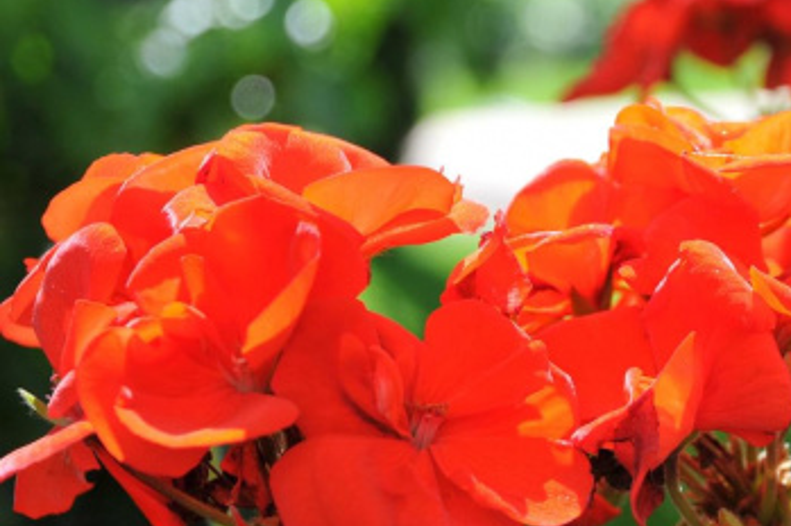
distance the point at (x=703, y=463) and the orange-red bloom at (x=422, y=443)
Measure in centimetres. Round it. 5 centimetres
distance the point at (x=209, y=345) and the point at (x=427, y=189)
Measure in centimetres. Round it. 4 centimetres
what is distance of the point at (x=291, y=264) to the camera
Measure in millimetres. 377 millimetres
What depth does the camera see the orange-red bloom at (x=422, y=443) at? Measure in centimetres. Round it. 38 centimetres
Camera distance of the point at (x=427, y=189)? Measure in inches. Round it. 16 inches
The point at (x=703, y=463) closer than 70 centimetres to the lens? yes
